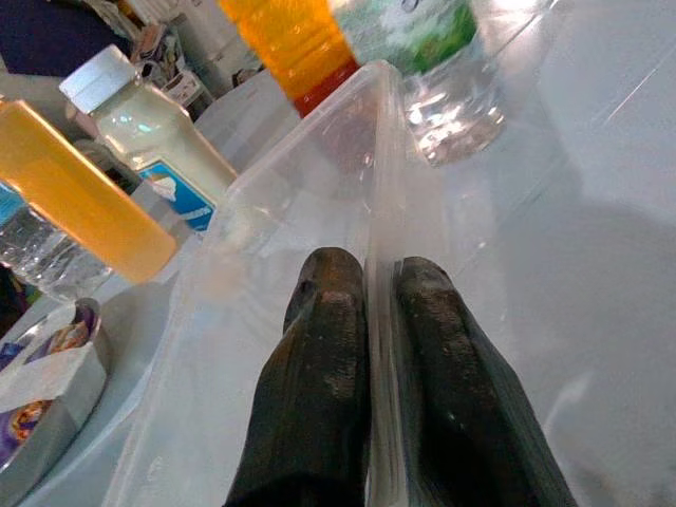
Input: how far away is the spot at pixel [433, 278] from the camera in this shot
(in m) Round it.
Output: 0.08 meters.
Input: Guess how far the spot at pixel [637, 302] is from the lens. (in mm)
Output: 119 millimeters.
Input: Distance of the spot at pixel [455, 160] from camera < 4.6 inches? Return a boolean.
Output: False
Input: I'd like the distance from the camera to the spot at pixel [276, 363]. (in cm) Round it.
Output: 6 centimeters.
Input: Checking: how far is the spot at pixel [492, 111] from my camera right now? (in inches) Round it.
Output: 8 inches.
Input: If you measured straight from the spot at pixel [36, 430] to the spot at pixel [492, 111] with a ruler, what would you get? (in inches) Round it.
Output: 12 inches.
